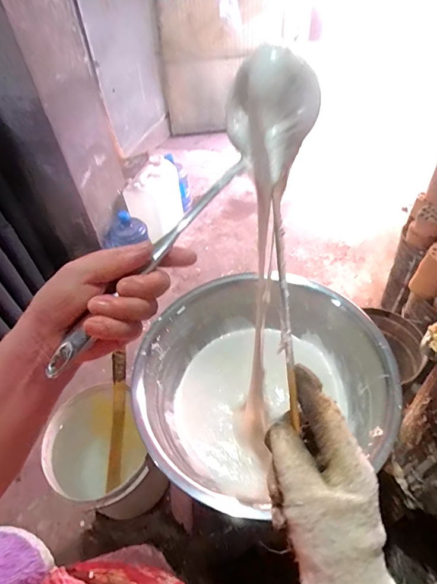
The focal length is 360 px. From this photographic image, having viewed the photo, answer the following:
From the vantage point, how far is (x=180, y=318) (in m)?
0.941

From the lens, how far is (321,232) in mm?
2348

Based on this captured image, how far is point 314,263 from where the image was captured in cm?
214.3

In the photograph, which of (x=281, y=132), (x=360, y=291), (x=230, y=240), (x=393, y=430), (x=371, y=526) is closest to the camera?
(x=371, y=526)

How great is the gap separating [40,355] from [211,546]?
4.179 feet

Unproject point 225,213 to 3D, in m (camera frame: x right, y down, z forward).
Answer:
(0.053, -0.562, 2.551)

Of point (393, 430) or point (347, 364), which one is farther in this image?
point (347, 364)

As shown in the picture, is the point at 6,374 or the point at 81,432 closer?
the point at 6,374

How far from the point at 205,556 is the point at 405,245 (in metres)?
1.455

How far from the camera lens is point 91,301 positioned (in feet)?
0.902

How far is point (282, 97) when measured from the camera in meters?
0.341

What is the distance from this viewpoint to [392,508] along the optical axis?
1014 mm

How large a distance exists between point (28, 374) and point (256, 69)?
351 millimetres

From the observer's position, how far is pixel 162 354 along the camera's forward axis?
899 millimetres

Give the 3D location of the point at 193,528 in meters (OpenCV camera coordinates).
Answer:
(-0.082, 0.783, 1.184)

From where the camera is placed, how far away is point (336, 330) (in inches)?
36.71

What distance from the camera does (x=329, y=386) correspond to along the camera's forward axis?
95.7 centimetres

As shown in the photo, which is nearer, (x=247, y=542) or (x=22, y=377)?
(x=22, y=377)

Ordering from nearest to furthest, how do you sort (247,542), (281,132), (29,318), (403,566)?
(29,318) → (281,132) → (403,566) → (247,542)

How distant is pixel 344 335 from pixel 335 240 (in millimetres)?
1551

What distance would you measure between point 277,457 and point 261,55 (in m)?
0.366

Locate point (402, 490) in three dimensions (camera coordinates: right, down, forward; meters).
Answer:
(0.497, 0.535, 0.962)

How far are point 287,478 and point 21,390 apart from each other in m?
0.224
